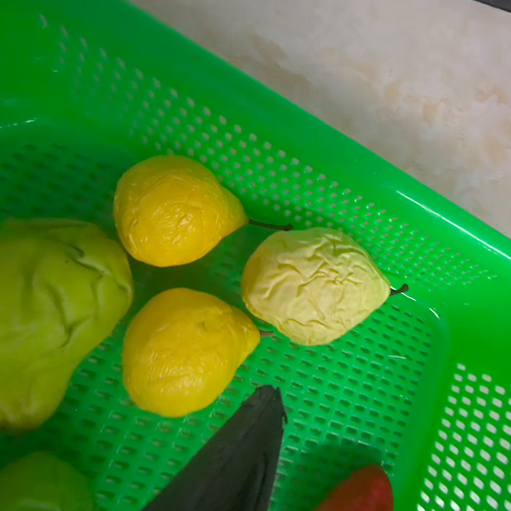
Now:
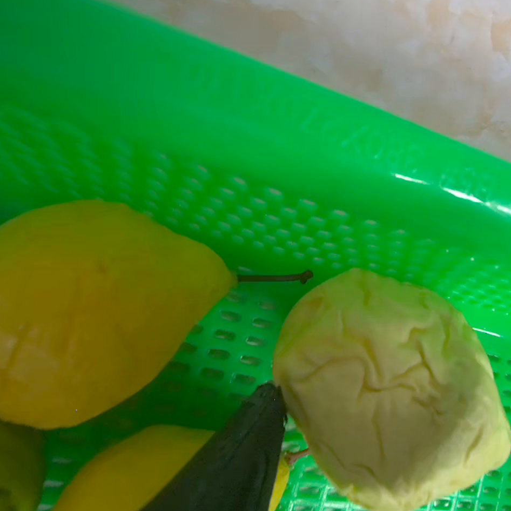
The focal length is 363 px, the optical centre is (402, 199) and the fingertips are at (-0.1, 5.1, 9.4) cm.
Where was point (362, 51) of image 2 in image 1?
[341, 105]
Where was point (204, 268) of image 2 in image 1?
[234, 208]
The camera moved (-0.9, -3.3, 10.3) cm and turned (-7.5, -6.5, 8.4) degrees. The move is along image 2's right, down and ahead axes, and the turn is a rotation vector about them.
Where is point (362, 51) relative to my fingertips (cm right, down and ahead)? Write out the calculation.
In image 1: (341, 105)
Lens distortion: small, but non-square pixels can throw off triangulation
Depth by eye: about 17.2 cm
Right of the camera: about -1.9 cm
Down from the camera: about -6.6 cm
From the fingertips = (right, down, depth) - fingertips = (-1.9, -6.6, 17.2) - (-0.1, 5.1, 9.4) = (-1.8, -11.7, 7.8) cm
Between the fingers? no
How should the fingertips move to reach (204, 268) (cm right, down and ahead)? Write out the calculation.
In image 1: (234, 208)
Lens distortion: small
Without the rotation = (234, 208) rotated by (7.5, 6.5, -8.4) degrees = (281, 182)
Shift in y = 182 - 268 = -86 px
Pixels from centre = 182 - 199 = -17 px
Depth = (focal length * move down - pixels from centre * move ahead) / shift = (363 * (-3.3) - (-17) * 10.3) / (-86) = (-1197.9 - (-175.1)) / (-86) = -1022.8 / (-86) = 11.9 cm
Right of the camera: about -6.5 cm
Down from the camera: about 2.1 cm
From the fingertips = (right, down, depth) - fingertips = (-6.5, 2.1, 11.9) - (-0.1, 5.1, 9.4) = (-6.4, -3.0, 2.5) cm
Between the fingers? no
